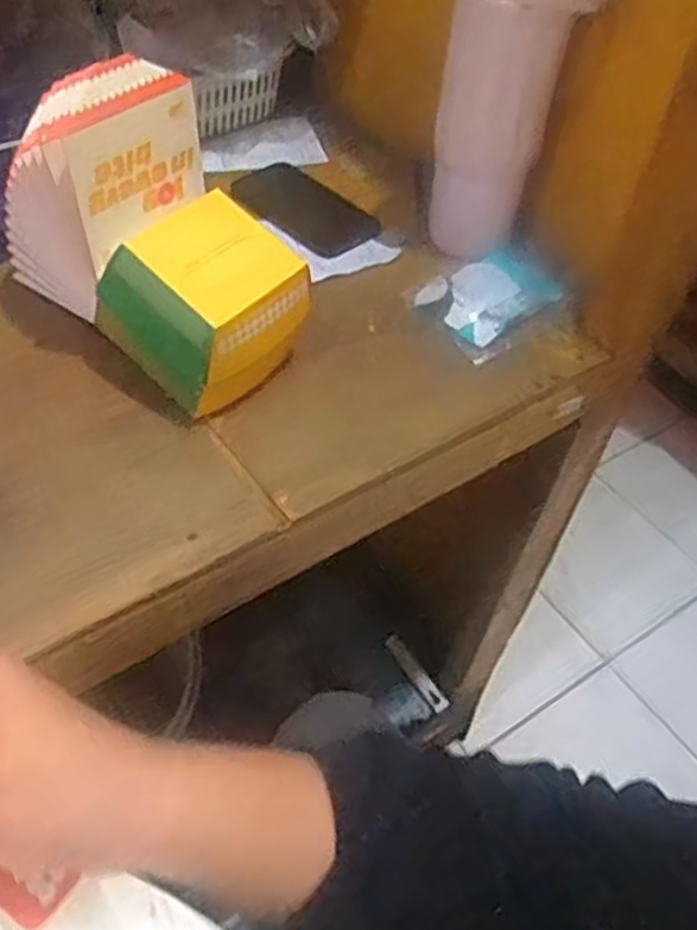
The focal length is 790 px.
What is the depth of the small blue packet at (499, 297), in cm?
65.8
